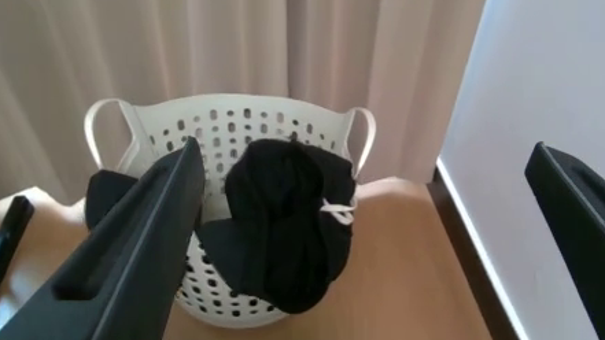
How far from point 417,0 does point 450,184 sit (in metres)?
0.43

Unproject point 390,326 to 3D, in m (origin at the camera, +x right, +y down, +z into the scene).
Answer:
(0.178, 0.316, 0.873)

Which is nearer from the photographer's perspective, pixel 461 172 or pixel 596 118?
pixel 596 118

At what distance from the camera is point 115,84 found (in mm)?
877

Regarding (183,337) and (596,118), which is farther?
(183,337)

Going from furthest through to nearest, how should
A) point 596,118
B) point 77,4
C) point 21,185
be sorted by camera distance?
1. point 21,185
2. point 77,4
3. point 596,118

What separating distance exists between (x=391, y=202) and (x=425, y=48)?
406 millimetres

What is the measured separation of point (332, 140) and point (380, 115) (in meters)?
0.19

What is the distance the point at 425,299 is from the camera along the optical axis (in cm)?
92.0

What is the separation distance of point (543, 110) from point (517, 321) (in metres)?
0.38

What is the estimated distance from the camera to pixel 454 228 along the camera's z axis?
3.327ft

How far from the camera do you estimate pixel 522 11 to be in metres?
0.73

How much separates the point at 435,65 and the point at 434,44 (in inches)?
1.87

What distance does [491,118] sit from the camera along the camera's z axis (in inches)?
32.83

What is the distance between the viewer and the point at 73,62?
35.25 inches

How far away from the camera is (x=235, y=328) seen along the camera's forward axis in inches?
34.36

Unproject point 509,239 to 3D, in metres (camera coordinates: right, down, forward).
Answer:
(0.382, 0.128, 0.787)

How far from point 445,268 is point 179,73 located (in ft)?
2.32

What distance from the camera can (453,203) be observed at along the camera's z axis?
1.01m

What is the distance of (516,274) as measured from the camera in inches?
30.33

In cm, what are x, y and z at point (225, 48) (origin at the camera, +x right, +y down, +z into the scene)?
(-14.1, -22.7, 84.9)

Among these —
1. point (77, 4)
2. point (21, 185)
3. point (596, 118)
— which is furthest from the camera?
point (21, 185)
